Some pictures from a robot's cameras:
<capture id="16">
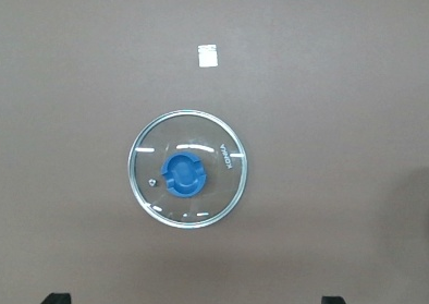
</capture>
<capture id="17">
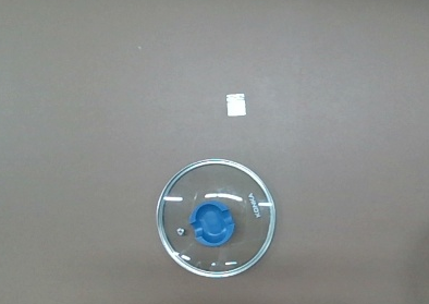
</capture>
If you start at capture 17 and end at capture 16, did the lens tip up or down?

down

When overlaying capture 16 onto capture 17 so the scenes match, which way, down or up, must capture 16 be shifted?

down

